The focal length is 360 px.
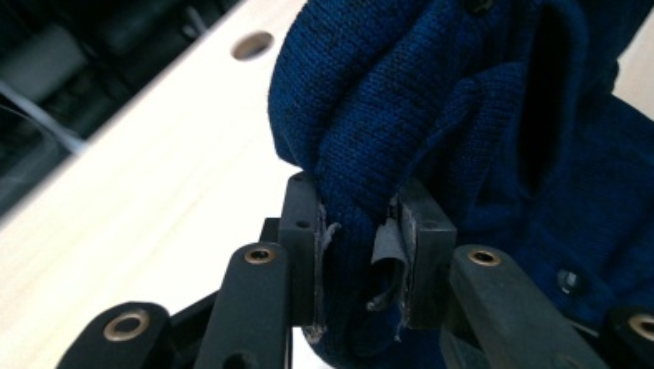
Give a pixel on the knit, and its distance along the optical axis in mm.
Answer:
(360, 183), 88 mm

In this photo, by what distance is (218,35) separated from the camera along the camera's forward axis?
0.447 metres

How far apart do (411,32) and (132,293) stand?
26.9 centimetres

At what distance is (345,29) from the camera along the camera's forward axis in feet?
0.270

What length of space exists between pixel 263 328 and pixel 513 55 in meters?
0.092

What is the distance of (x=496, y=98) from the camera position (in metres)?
0.093

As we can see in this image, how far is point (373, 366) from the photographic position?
0.126 metres

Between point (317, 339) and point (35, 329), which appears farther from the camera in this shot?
point (35, 329)

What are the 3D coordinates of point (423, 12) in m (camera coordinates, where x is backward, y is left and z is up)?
(-0.085, -0.023, 0.040)

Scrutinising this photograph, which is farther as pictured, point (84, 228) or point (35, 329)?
point (84, 228)

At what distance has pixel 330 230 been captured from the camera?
9.0cm

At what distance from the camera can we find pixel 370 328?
0.357 feet

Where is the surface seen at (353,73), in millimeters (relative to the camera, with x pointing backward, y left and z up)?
(-84, -6, 26)

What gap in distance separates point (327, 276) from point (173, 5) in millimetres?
1298

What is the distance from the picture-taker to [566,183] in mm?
179

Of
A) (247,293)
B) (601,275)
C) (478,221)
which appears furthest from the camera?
(601,275)

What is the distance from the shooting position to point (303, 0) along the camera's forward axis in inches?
17.08

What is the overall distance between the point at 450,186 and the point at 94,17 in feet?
4.246
